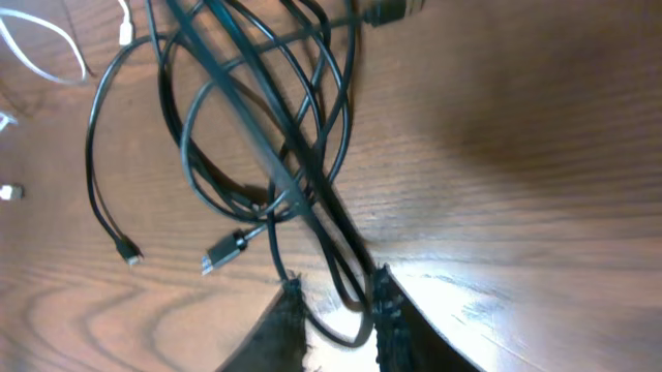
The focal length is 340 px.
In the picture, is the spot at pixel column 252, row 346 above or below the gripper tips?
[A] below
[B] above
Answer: [A]
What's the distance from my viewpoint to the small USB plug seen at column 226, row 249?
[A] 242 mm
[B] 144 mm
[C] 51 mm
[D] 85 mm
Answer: [A]
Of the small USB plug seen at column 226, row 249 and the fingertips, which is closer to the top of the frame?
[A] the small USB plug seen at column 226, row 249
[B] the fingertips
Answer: [A]
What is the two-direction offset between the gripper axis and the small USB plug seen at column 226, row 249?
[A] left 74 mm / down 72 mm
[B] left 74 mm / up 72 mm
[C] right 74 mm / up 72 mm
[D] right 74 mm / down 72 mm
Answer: [A]
